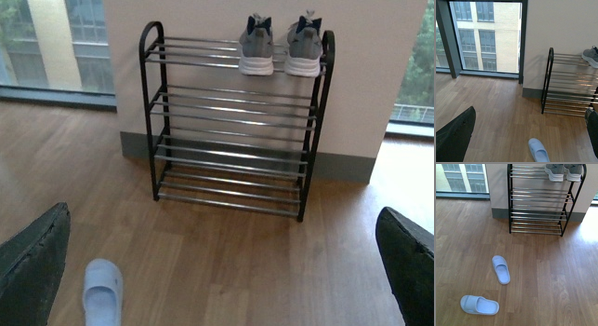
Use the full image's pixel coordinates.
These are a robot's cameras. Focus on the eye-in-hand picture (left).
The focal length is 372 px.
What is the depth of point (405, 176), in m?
1.264
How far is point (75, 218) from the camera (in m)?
1.121
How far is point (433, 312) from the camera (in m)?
0.078
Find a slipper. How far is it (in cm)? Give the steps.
Pixel: (102, 301)
Edge pixels: (83, 304), (121, 305)
Apparent span = sqrt((121 - 83)^2 + (305 - 304)^2) = 38 px
Physical span: about 9.2 cm
Distance from the camera = focal length * physical span / apparent span = 372 * 9.2 / 38 = 90.1 cm
